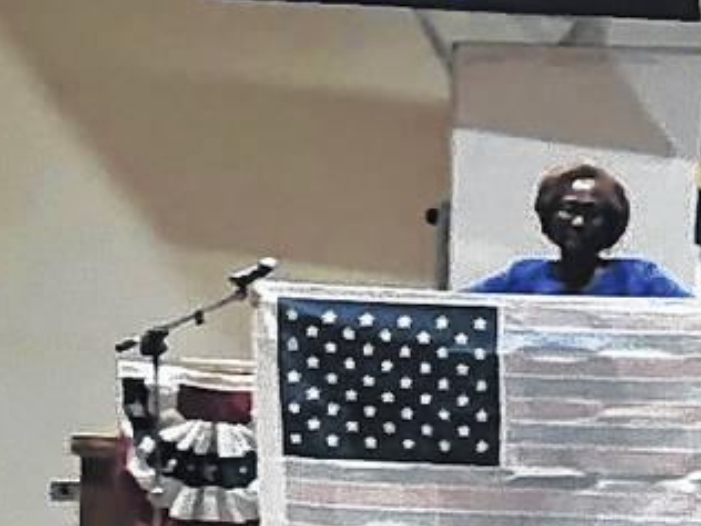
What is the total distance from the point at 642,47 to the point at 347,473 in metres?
4.70

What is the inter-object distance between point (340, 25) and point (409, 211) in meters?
0.79

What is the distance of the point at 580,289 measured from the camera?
583cm

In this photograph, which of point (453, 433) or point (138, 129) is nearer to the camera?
point (453, 433)

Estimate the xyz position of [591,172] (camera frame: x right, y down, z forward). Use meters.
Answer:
(0.49, -0.19, 5.74)

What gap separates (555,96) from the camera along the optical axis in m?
10.2

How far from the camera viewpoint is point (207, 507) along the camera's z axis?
657cm

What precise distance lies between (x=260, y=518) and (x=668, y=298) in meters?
0.96

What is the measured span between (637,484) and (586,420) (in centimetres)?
16

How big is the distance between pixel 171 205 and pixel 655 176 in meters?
2.18

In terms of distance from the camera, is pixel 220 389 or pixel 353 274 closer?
pixel 220 389

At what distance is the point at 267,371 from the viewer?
229 inches

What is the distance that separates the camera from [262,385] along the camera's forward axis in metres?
5.81

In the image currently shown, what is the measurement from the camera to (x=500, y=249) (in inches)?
398

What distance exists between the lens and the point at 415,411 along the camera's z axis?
5695mm

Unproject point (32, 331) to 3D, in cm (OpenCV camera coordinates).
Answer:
(-128, 28, 1140)

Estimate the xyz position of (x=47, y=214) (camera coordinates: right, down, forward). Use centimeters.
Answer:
(-122, -20, 1140)

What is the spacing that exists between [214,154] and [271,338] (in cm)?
541

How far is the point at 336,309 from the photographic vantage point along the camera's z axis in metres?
5.76

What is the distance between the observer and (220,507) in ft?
21.5
